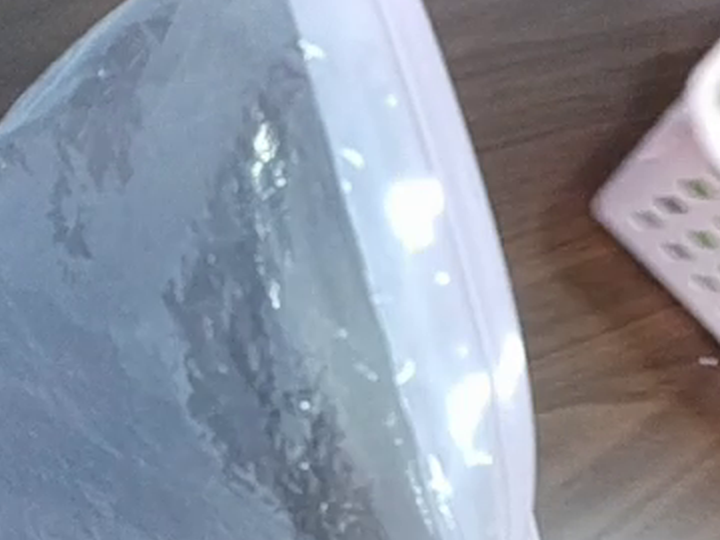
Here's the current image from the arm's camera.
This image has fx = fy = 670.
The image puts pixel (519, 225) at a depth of 22.2 cm.
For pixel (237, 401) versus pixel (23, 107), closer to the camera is pixel (237, 401).
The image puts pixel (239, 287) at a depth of 18.1 cm.
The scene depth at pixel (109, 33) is 20.8 cm.
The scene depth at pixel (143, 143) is 19.3 cm.
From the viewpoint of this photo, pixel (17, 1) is 22.5 cm away.
